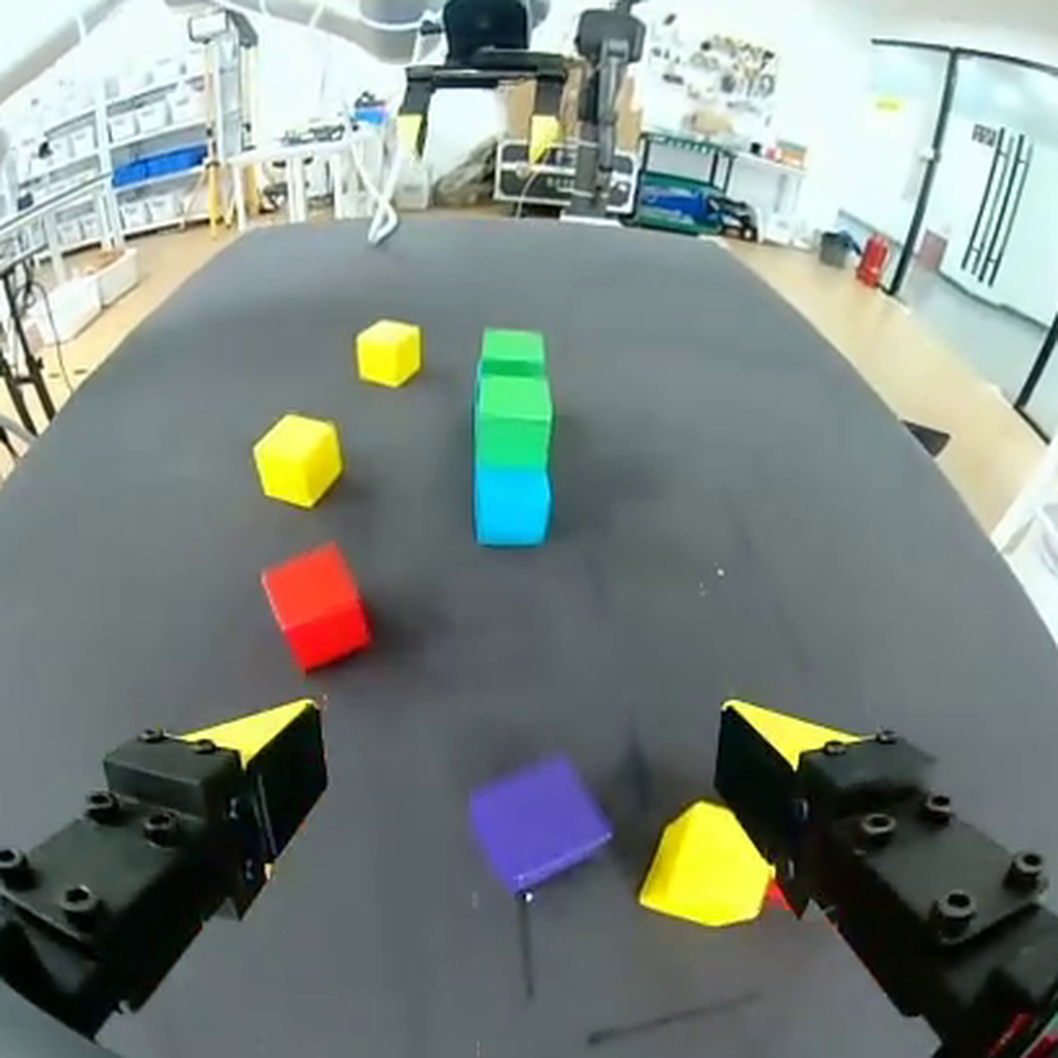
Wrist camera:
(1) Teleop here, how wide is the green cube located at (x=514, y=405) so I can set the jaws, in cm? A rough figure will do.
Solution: 3cm
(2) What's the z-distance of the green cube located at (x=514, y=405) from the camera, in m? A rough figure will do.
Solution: 0.22m
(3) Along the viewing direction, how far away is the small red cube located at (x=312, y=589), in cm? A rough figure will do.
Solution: 18cm
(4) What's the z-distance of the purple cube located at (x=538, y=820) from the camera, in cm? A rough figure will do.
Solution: 13cm
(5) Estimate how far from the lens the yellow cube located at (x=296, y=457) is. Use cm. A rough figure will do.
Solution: 23cm
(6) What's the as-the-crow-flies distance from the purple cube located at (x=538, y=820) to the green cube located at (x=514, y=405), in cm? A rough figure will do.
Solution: 16cm
